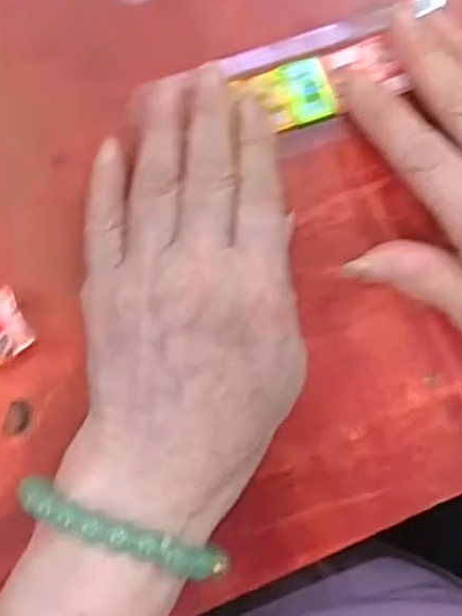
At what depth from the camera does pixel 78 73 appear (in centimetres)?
28.9

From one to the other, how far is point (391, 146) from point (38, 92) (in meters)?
0.15

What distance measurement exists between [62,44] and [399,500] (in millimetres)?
233

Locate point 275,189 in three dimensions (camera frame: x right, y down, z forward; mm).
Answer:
(16, -46, 269)

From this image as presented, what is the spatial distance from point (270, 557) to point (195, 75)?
0.634 ft

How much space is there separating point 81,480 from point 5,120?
0.15 meters

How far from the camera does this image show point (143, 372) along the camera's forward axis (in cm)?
24.3

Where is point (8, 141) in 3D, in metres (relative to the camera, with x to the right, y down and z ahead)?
(-0.095, -0.071, 0.287)

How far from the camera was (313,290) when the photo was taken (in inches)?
11.59

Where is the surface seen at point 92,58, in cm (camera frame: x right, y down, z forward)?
(-5.9, -10.6, 28.9)

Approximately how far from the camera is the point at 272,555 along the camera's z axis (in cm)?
28.8

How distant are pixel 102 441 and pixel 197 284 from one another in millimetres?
64

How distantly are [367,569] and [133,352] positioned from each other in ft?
0.71

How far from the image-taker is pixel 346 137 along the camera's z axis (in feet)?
0.96

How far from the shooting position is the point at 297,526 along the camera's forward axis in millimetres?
290

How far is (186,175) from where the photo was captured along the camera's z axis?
0.26 metres

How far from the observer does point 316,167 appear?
29.3 centimetres

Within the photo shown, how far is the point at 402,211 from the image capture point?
0.29 m
